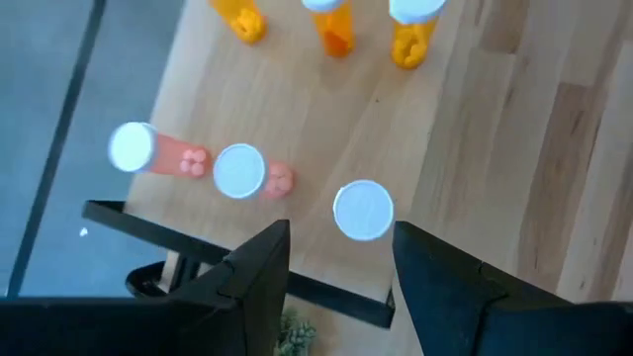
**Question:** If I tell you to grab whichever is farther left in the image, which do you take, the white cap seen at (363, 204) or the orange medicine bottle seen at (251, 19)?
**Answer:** the orange medicine bottle

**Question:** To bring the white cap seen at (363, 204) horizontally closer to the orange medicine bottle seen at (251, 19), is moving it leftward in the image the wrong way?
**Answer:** no

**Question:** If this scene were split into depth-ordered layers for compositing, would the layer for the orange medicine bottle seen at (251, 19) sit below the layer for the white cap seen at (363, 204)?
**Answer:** yes

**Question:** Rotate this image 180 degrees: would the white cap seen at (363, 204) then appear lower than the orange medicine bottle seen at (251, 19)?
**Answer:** no

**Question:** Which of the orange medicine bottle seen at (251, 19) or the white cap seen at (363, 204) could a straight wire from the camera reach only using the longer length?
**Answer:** the orange medicine bottle

